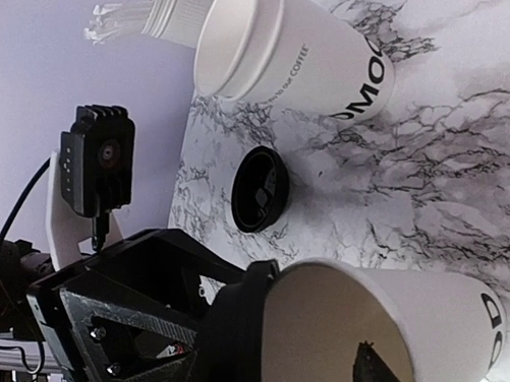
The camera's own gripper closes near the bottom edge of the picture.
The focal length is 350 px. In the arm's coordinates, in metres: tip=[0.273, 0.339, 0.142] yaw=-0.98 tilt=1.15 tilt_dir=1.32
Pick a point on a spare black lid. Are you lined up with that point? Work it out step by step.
Spare black lid: at (260, 189)
Going straight down, the gripper lands at: (280, 366)
Offset right in the image ≈ -0.222 m
Offset up in the image ≈ 0.133 m
Image right, in the arm's axes = (cos(yaw), sin(yaw)) = (cos(-0.98), sin(-0.98)) = (0.557, -0.830)
Image up, in the arm's axes = (-sin(yaw), cos(yaw)) = (0.830, 0.557)
Move = offset right * image right + offset up * image up = -0.222 * (0.557, -0.830) + 0.133 * (0.830, 0.557) = (-0.013, 0.258) m
Goal = tip + move = (0.273, 0.339) + (-0.013, 0.258) = (0.260, 0.597) m
Length of the move = sqrt((-0.013)^2 + 0.258^2) = 0.258 m
Lined up (within 0.02 m)? 0.258 >= 0.02, so no
